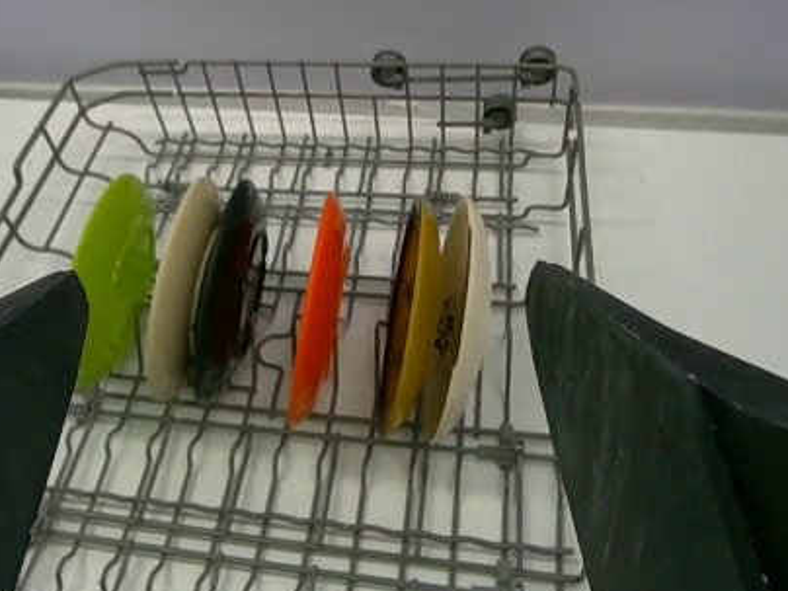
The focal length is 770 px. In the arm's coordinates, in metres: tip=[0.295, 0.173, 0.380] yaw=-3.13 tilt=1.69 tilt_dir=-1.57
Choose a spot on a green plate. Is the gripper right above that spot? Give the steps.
Green plate: pixel (114, 272)
Going straight down, the gripper lands: below the image
Offset right in the image ≈ -0.172 m
Offset up in the image ≈ 0.228 m
Image right, in the arm's axes = (cos(yaw), sin(yaw)) = (cos(-3.13), sin(-3.13)) = (-1.000, -0.012)
Image up, in the arm's axes = (-sin(yaw), cos(yaw)) = (0.012, -1.000)
Move = offset right × image right + offset up × image up = -0.172 × (-1.000, -0.012) + 0.228 × (0.012, -1.000) = (0.175, -0.226) m
New position = tip + move = (0.295, 0.173) + (0.175, -0.226) = (0.470, -0.053) m
Length of the move = √(0.175² + (-0.226)²) = 0.286 m
Lined up (within 0.02 m)? 0.286 ≥ 0.02, so no
